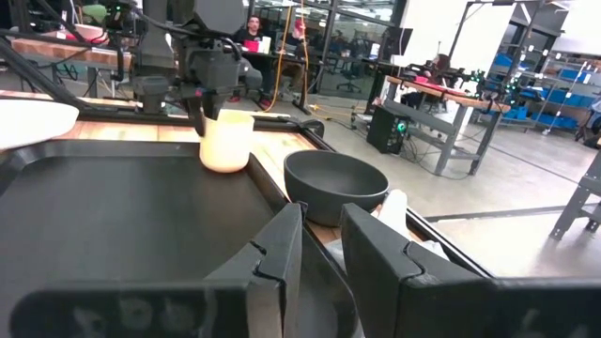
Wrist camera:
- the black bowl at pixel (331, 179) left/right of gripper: right
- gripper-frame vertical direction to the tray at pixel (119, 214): down
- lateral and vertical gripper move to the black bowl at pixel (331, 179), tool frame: right: 2 inches; down: 5 inches
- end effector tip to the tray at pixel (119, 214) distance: 14 inches
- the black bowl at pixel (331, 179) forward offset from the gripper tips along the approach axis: 14 inches
